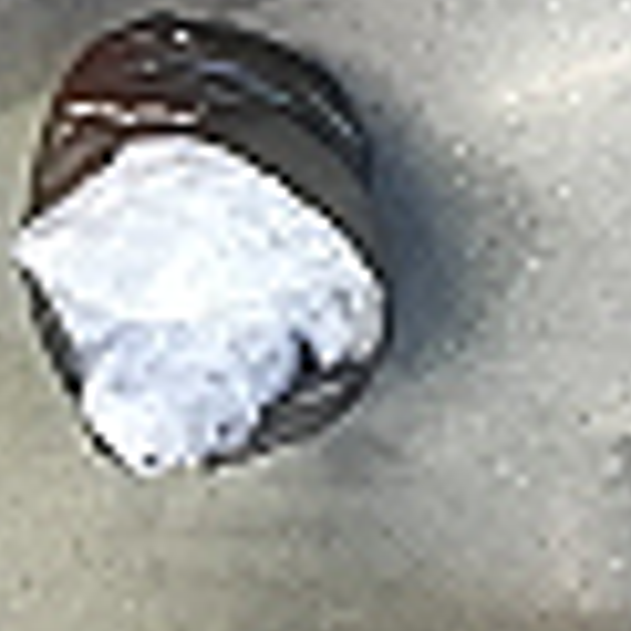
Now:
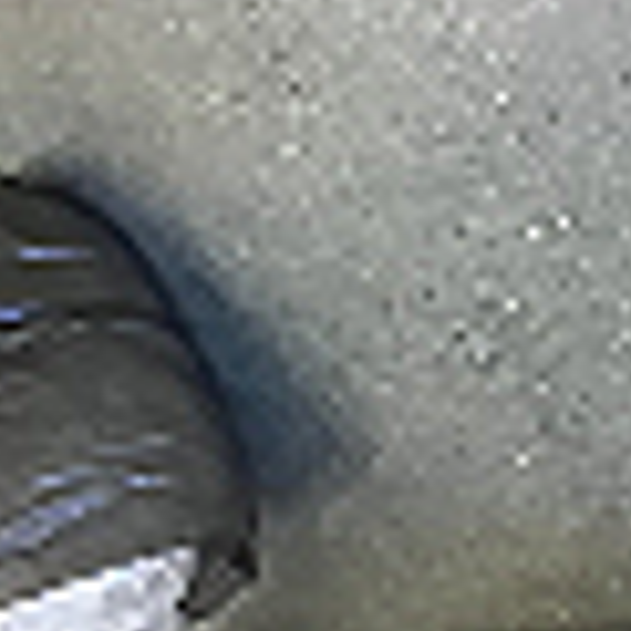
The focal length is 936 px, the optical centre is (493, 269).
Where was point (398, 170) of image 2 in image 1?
[595, 328]
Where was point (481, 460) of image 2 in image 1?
[578, 554]
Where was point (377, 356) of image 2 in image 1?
[525, 453]
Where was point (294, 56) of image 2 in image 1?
[548, 230]
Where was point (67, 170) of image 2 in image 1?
hidden
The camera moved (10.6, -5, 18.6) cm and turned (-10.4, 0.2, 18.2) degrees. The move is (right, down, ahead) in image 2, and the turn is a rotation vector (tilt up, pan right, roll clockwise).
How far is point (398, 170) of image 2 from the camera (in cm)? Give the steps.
In image 1: (595, 328)
Lens distortion: small
Without the rotation = (595, 328) rotated by (10.4, -0.2, -18.2) degrees = (579, 126)
Parallax in x = 579 - 398 = 181 px
Pixels from centre = 579 - 493 = 86 px
Depth = (focal length · move right - pixels from centre · move ahead) / parallax = (936 · 10.6 - 86 · 18.6) / 181 = (9921.6 - 1599.6) / 181 = 8322 / 181 = 46.0 cm
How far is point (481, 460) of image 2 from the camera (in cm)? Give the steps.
In image 1: (578, 554)
Lens distortion: small
Without the rotation = (578, 554) rotated by (10.4, -0.2, -18.2) degrees = (628, 341)
Parallax in x = 628 - 481 = 147 px
Pixels from centre = 628 - 493 = 135 px
Depth = (focal length · move right - pixels from centre · move ahead) / parallax = (936 · 10.6 - 135 · 18.6) / 147 = (9921.6 - 2511) / 147 = 7410.6 / 147 = 50.4 cm
